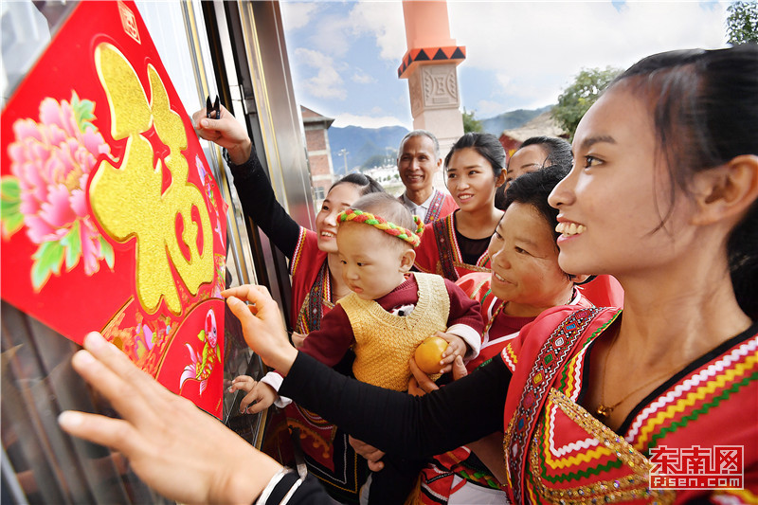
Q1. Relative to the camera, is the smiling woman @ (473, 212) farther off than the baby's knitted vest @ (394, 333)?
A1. yes

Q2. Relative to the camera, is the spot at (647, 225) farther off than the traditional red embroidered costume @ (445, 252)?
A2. no

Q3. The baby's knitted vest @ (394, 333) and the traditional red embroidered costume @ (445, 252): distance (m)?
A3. 0.503 m

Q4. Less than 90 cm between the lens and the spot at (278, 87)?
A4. no

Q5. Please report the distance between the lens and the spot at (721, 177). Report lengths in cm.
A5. 57.7 cm

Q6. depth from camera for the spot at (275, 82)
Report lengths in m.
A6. 1.496 m

